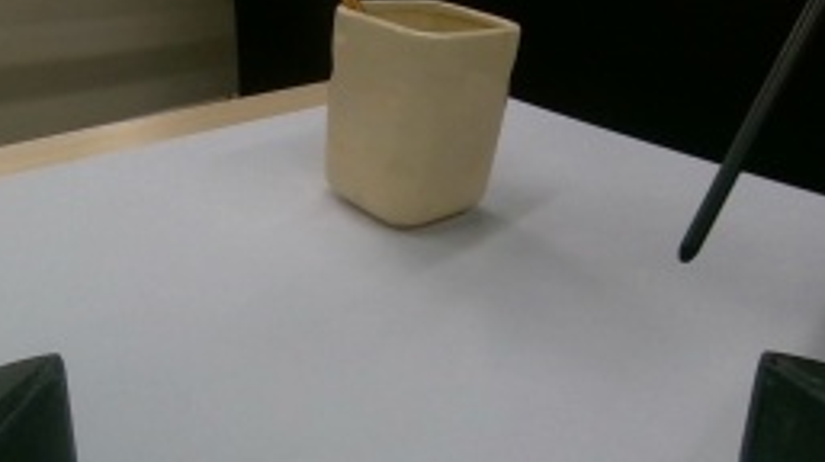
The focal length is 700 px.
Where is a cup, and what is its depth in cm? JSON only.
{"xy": [425, 52], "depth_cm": 34.5}
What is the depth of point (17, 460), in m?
0.076
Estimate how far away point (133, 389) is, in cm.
27.5
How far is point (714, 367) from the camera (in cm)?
32.1
